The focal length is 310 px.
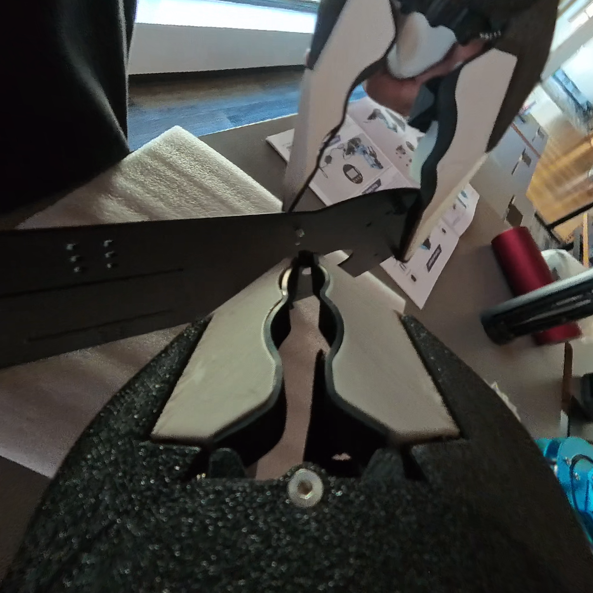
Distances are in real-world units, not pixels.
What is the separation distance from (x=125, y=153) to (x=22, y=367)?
185mm

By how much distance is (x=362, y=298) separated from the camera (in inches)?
4.03

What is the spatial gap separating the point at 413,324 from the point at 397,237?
12.2cm

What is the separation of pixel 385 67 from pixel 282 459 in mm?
263

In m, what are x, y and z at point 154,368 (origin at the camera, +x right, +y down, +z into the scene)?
(-0.035, 0.018, 0.081)

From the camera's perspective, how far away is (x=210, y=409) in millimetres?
70

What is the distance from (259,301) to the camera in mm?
103

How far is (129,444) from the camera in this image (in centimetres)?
6.4

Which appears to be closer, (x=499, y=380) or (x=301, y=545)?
(x=301, y=545)

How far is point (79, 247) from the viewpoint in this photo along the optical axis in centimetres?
11.5

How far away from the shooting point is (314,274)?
12.5 centimetres

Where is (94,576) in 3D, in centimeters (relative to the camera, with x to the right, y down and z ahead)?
(-2.7, 3.8, 4.5)

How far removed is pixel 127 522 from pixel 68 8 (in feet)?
0.810

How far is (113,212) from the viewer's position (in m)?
0.244

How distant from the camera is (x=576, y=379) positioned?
519 mm

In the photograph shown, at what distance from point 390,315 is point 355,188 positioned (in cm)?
37.2

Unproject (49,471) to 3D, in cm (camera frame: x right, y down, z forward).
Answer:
(-12.9, 9.2, 17.3)

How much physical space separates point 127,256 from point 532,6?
199 mm

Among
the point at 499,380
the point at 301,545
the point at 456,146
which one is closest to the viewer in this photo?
the point at 301,545

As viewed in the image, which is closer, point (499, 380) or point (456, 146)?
point (456, 146)

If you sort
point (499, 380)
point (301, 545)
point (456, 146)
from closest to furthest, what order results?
point (301, 545)
point (456, 146)
point (499, 380)

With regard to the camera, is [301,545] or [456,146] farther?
[456,146]

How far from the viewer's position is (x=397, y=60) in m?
0.164
